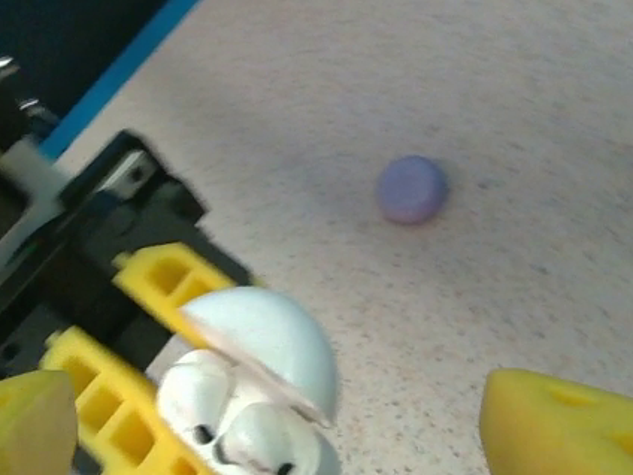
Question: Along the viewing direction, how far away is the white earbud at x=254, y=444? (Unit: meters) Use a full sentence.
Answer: The white earbud at x=254, y=444 is at a depth of 0.122 m.

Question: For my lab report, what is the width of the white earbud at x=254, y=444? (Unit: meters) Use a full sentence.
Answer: For the white earbud at x=254, y=444, the width is 0.015 m.

